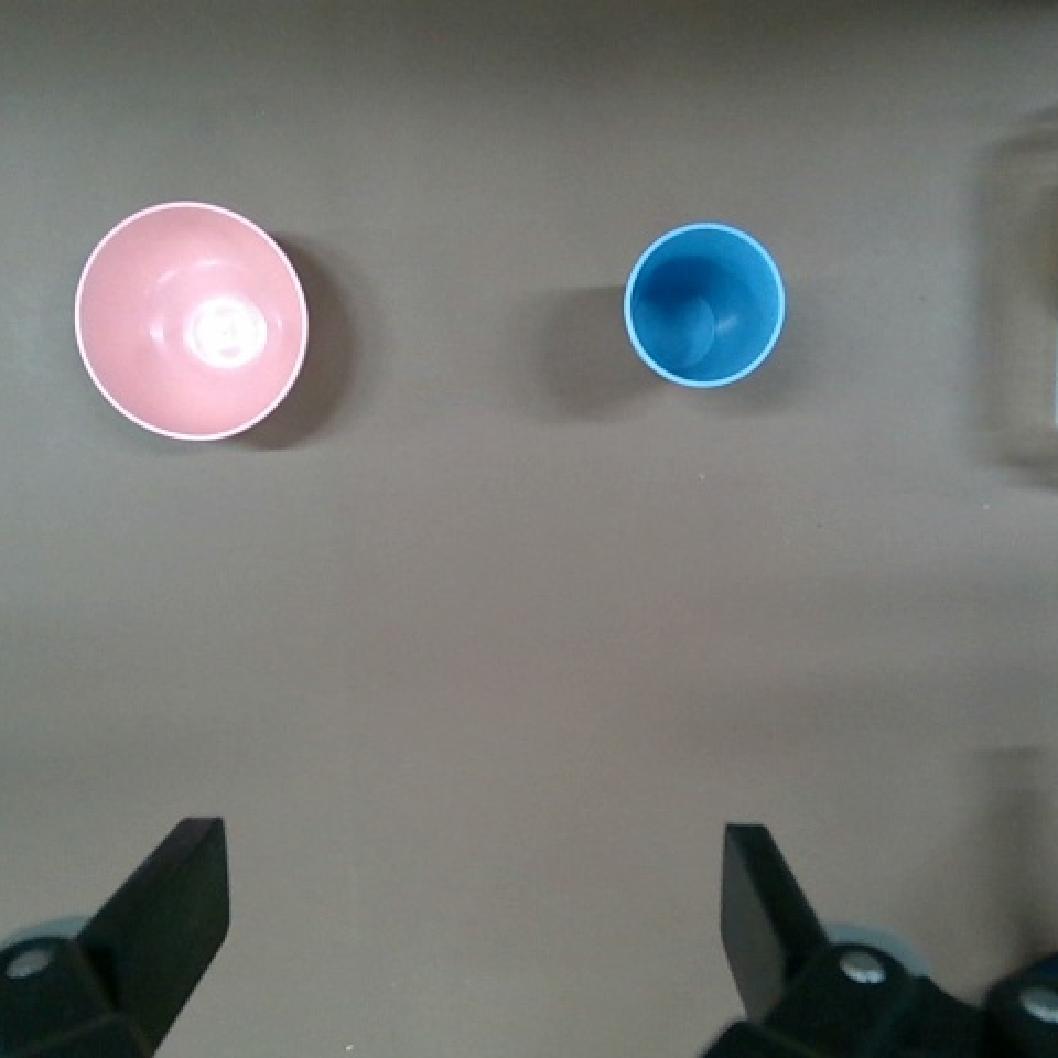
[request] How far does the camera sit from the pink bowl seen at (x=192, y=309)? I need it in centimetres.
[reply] about 52.9 centimetres
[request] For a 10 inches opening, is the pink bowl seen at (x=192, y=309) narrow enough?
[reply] yes
